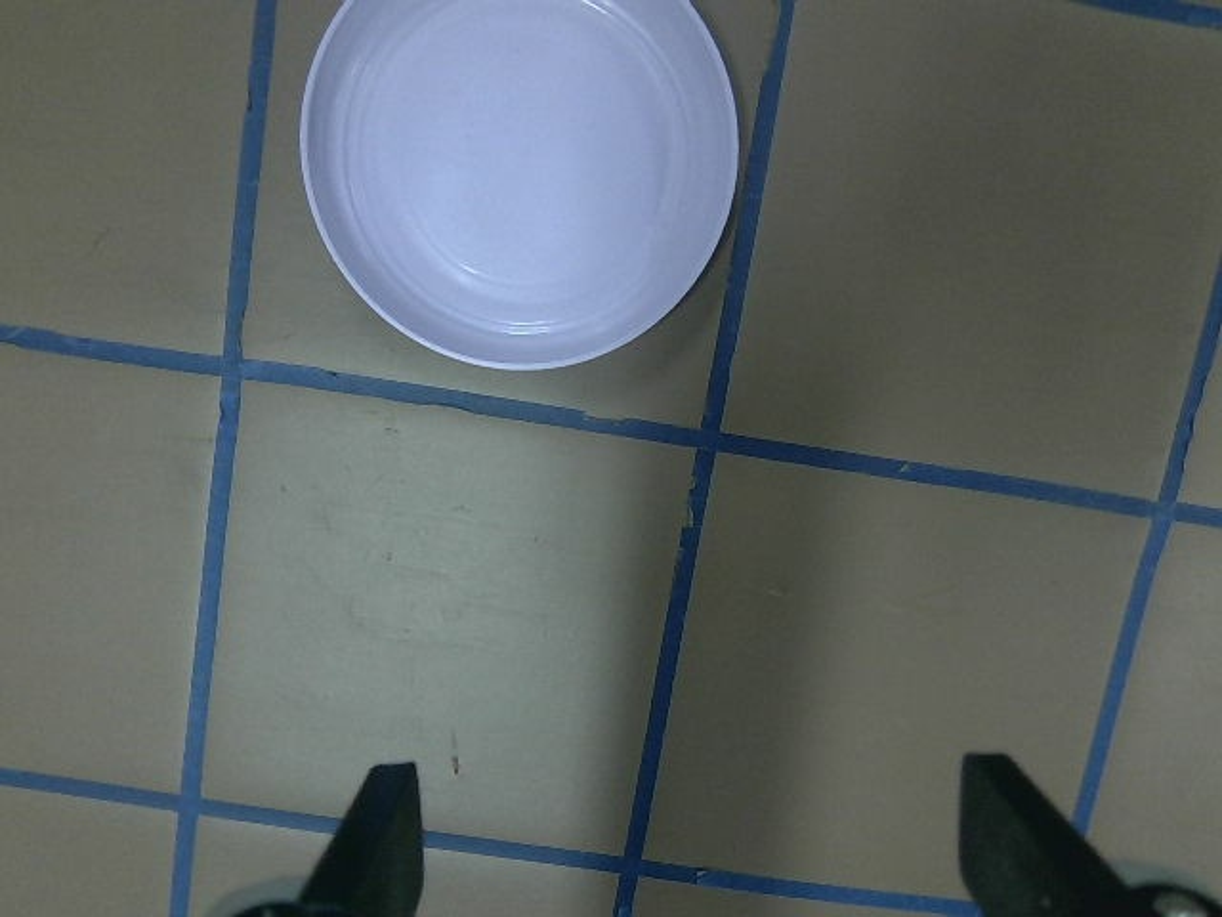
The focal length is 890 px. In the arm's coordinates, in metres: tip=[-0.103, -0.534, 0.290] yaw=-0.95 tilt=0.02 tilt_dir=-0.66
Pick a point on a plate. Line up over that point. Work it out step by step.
Plate: at (520, 163)
Going straight down, the gripper lands at: (631, 510)
Error right in the picture ~ -0.051 m
Error up in the picture ~ 0.174 m
Picture right, in the arm's axes = (cos(yaw), sin(yaw)) = (cos(-0.95), sin(-0.95)) = (0.582, -0.813)
Picture up, in the arm's axes = (-sin(yaw), cos(yaw)) = (0.813, 0.582)
Move = error right * picture right + error up * picture up = -0.051 * (0.582, -0.813) + 0.174 * (0.813, 0.582) = (0.112, 0.143) m
Target = tip + move = (-0.103, -0.534) + (0.112, 0.143) = (0.009, -0.391) m
Distance to move = sqrt(0.112**2 + 0.143**2) = 0.182 m
Lined up before the move (within 0.02 m)? 0.182 >= 0.02, so no
